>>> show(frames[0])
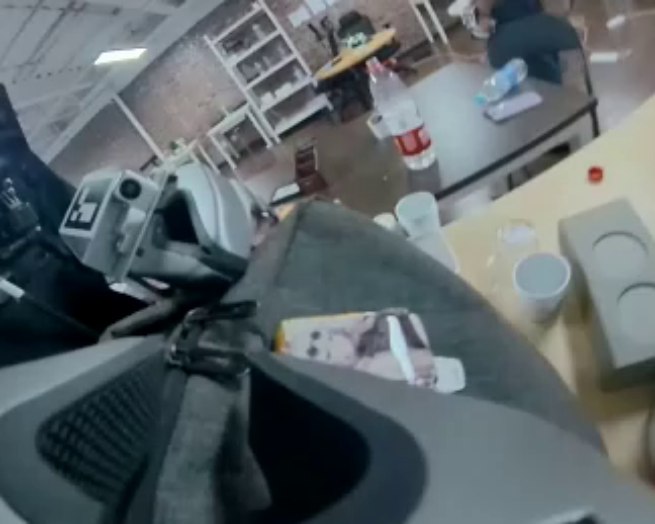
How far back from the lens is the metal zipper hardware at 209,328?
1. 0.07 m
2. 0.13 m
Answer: 2.
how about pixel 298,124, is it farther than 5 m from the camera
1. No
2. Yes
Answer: 1.
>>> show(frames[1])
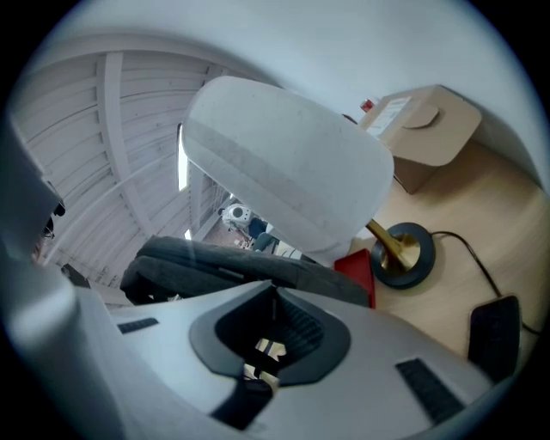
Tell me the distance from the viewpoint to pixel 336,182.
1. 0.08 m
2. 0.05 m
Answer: 1.
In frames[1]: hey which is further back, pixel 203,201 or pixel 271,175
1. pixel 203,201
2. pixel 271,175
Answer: 1.
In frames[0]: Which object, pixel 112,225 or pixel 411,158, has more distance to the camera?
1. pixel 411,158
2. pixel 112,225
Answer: 1.
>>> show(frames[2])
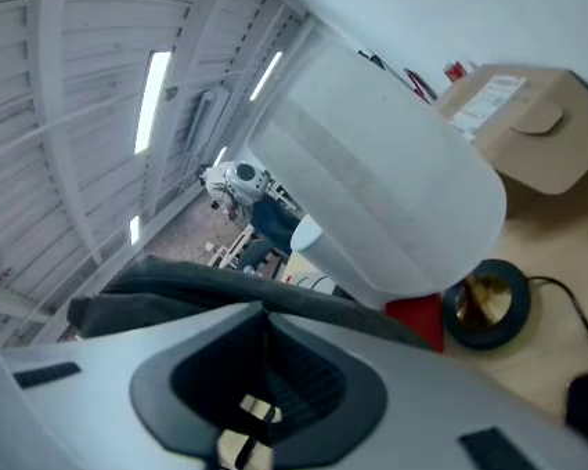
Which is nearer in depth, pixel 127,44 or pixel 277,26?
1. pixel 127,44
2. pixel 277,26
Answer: 1.
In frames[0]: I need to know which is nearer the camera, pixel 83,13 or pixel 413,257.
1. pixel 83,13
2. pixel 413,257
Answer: 2.
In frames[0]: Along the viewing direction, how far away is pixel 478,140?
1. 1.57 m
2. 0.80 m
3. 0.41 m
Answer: 2.
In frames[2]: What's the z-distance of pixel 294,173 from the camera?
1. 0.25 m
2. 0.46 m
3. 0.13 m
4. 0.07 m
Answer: 3.
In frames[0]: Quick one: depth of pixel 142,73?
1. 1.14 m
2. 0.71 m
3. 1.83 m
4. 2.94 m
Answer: 4.
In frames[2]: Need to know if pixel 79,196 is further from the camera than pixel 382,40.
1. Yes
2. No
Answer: 1.
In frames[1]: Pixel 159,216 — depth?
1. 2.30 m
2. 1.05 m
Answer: 1.
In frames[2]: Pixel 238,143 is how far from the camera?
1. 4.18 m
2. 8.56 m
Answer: 1.
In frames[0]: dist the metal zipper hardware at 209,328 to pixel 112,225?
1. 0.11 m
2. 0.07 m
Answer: 1.
